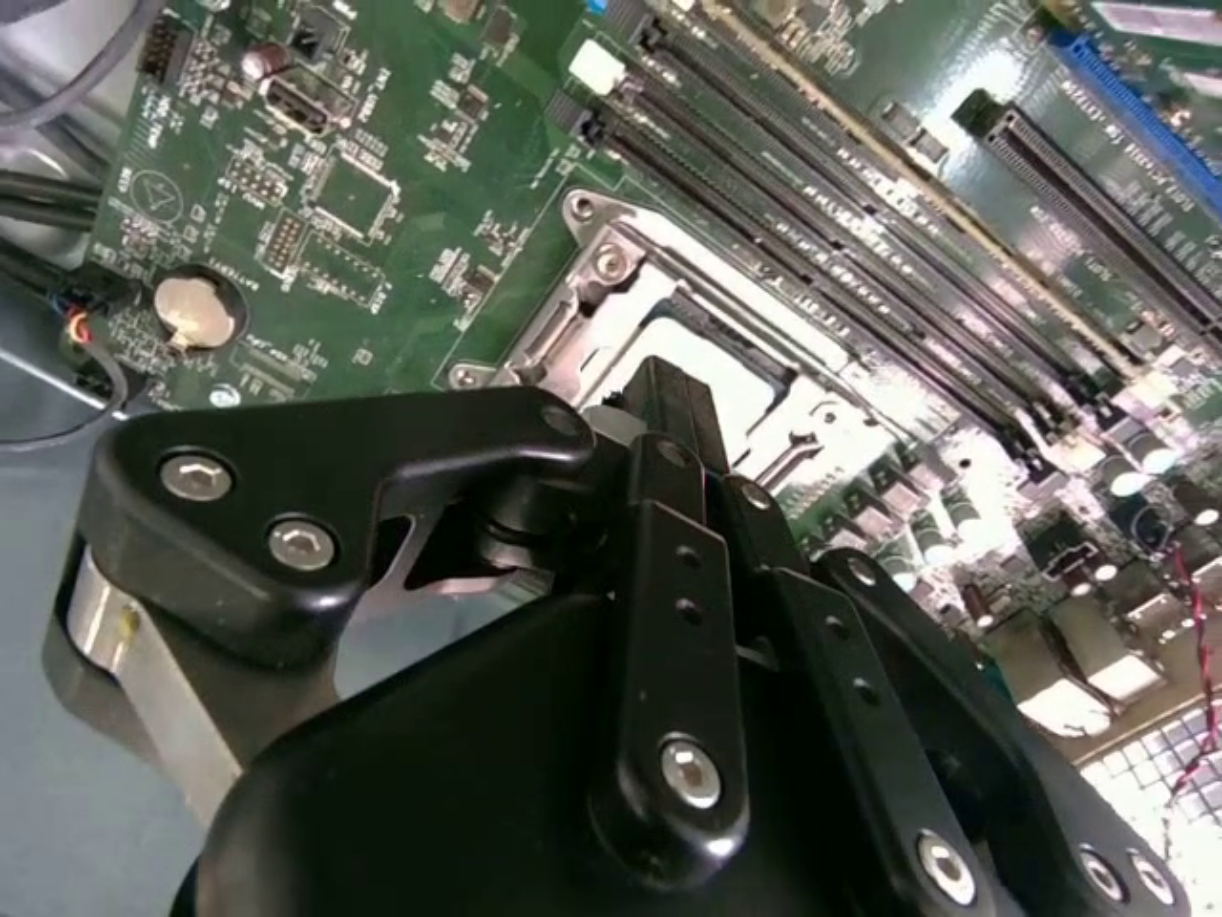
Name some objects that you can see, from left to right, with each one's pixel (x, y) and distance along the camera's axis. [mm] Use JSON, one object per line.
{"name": "red wire", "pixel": [77, 327], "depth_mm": 179}
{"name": "gray cable", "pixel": [119, 398], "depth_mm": 196}
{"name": "black memory slot", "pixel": [772, 258], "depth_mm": 177}
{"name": "black memory slot", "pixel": [806, 144], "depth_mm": 162}
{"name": "black memory slot", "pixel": [863, 264], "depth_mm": 177}
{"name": "green motherboard", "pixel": [993, 232], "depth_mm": 173}
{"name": "black expansion slot", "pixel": [1060, 184], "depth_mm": 157}
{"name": "blue connector slot", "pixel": [1074, 52], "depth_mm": 144}
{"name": "red wire", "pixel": [1190, 768], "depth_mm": 187}

